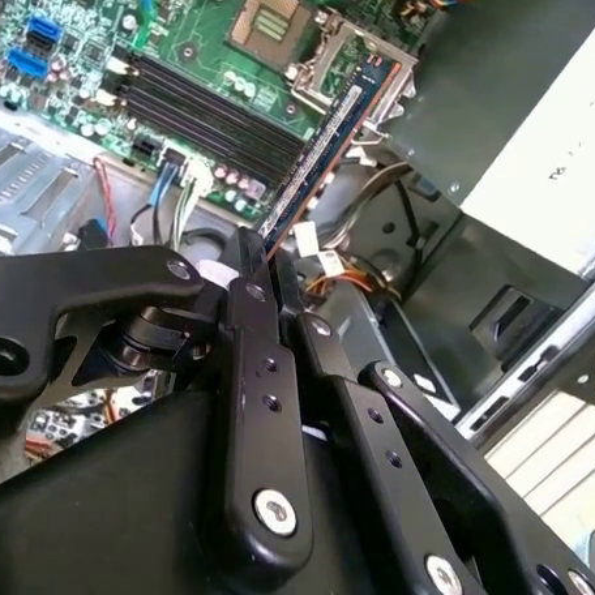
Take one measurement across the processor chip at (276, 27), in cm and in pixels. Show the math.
True size ≈ 4.0 cm
Endpoints: (241, 8), (300, 40)
Size in the image = √((300 − 241)² + (40 − 8)²) = 67 px
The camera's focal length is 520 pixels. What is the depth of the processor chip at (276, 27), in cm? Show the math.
Distance = focal length × true size ÷ size in the image = 520 × 4.0 ÷ 67 = 31.0 cm
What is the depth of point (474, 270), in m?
0.350
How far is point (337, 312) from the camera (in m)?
0.375
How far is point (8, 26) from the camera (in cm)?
31.0
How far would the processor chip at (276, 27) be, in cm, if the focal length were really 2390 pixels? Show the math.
Distance = focal length × true size ÷ size in the image = 2390 × 4.0 ÷ 67 = 142.7 cm
